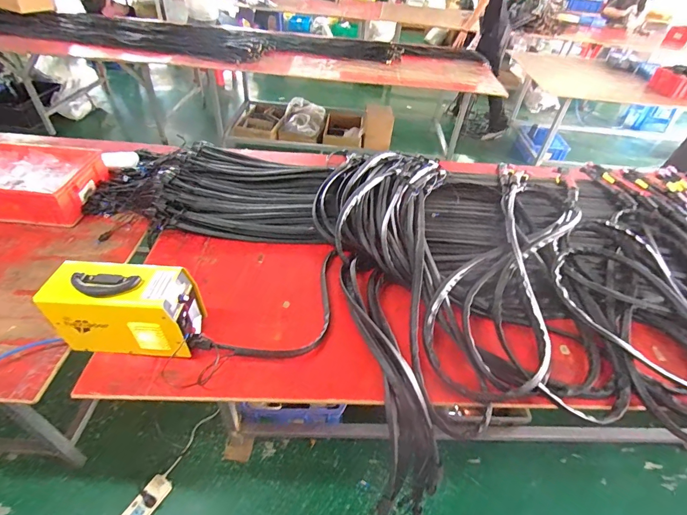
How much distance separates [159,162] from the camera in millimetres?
1495

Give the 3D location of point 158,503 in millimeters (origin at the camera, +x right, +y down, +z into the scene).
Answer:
(-645, 853, 1295)

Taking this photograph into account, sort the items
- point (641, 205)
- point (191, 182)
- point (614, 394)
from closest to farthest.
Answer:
1. point (614, 394)
2. point (191, 182)
3. point (641, 205)

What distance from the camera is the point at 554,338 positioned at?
111.0cm

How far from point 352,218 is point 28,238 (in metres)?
1.009

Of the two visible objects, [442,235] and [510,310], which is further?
[442,235]

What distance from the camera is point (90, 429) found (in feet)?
4.659

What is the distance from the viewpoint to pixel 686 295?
1.150 m

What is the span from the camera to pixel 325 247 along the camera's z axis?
1274 millimetres

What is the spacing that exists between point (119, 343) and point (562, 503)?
1734 mm

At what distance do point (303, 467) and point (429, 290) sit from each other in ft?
3.022

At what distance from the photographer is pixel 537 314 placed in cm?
106.9

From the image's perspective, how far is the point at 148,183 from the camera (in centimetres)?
136.1

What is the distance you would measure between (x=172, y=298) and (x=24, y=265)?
0.580 metres

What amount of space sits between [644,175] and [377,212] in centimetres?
134.3

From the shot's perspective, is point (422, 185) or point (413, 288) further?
point (422, 185)

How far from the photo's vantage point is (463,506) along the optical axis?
1.390 metres

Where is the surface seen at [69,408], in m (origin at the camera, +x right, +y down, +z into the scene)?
(-1.096, 0.601, 1.473)

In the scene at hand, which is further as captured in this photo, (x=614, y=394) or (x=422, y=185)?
(x=422, y=185)

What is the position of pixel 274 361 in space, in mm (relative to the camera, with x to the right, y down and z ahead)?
(-179, 266, 950)

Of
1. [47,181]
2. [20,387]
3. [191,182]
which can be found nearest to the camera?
[20,387]

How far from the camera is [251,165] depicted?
155.3 centimetres

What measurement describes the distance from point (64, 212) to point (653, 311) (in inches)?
74.72
